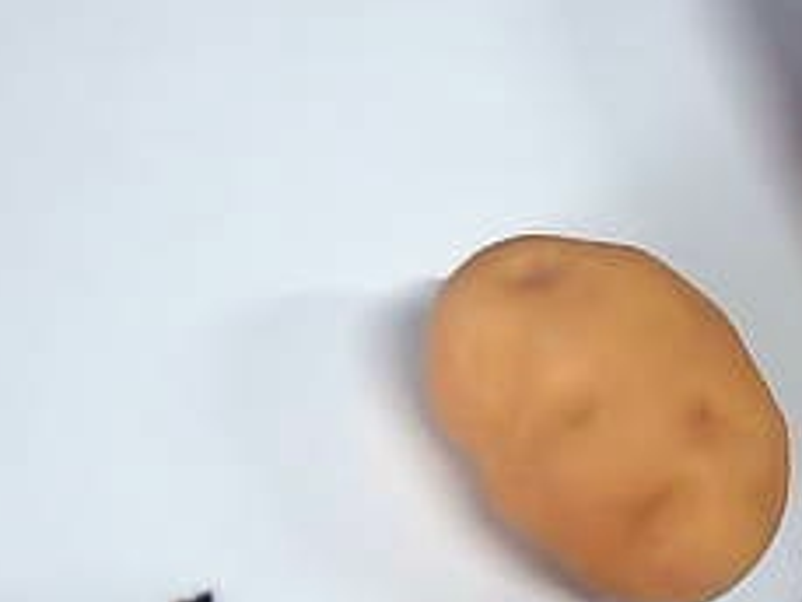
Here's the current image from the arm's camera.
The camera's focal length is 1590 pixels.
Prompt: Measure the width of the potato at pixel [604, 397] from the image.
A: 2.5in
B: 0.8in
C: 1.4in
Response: A: 2.5in

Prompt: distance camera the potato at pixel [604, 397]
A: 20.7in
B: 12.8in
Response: B: 12.8in

